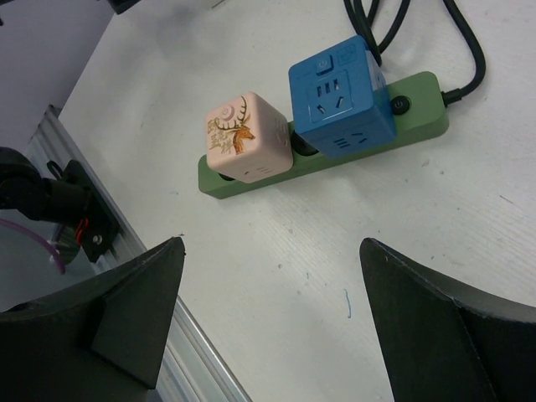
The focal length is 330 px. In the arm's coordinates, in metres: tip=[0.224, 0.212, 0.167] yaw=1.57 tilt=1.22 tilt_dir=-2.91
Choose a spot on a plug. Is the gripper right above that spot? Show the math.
Plug: pixel (248, 138)
Going straight down, the gripper lands at: (370, 271)
Error right in the picture ~ -0.063 m
Error up in the picture ~ 0.098 m
Picture right, in the arm's axes = (cos(yaw), sin(yaw)) = (cos(1.57), sin(1.57)) = (0.001, 1.000)
Picture up, in the arm's axes = (-sin(yaw), cos(yaw)) = (-1.000, 0.001)
Move = error right * picture right + error up * picture up = -0.063 * (0.001, 1.000) + 0.098 * (-1.000, 0.001) = (-0.098, -0.063) m
Goal = tip + move = (0.224, 0.212) + (-0.098, -0.063) = (0.126, 0.149) m
Distance to move = sqrt((-0.098)**2 + (-0.063)**2) = 0.117 m
Lined up (within 0.02 m)? 0.117 >= 0.02, so no
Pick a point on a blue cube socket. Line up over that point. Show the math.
Blue cube socket: pixel (341, 102)
Going straight down, the gripper lands at: (370, 271)
Error right in the picture ~ 0.015 m (measured parallel to the ground, though from here the point appears left of the landing spot)
Error up in the picture ~ 0.104 m
Picture right, in the arm's axes = (cos(yaw), sin(yaw)) = (cos(1.57), sin(1.57)) = (0.001, 1.000)
Picture up, in the arm's axes = (-sin(yaw), cos(yaw)) = (-1.000, 0.001)
Move = error right * picture right + error up * picture up = 0.015 * (0.001, 1.000) + 0.104 * (-1.000, 0.001) = (-0.104, 0.015) m
Goal = tip + move = (0.224, 0.212) + (-0.104, 0.015) = (0.120, 0.227) m
Distance to move = sqrt((-0.104)**2 + 0.015**2) = 0.105 m
Lined up before the move (within 0.02 m)? 0.105 >= 0.02, so no
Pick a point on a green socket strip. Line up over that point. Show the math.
Green socket strip: pixel (425, 121)
Going straight down, the gripper lands at: (370, 271)
Error right in the picture ~ 0.059 m
Error up in the picture ~ 0.107 m
Picture right, in the arm's axes = (cos(yaw), sin(yaw)) = (cos(1.57), sin(1.57)) = (0.001, 1.000)
Picture up, in the arm's axes = (-sin(yaw), cos(yaw)) = (-1.000, 0.001)
Move = error right * picture right + error up * picture up = 0.059 * (0.001, 1.000) + 0.107 * (-1.000, 0.001) = (-0.107, 0.059) m
Goal = tip + move = (0.224, 0.212) + (-0.107, 0.059) = (0.117, 0.271) m
Distance to move = sqrt((-0.107)**2 + 0.059**2) = 0.122 m
Lined up before the move (within 0.02 m)? 0.122 >= 0.02, so no
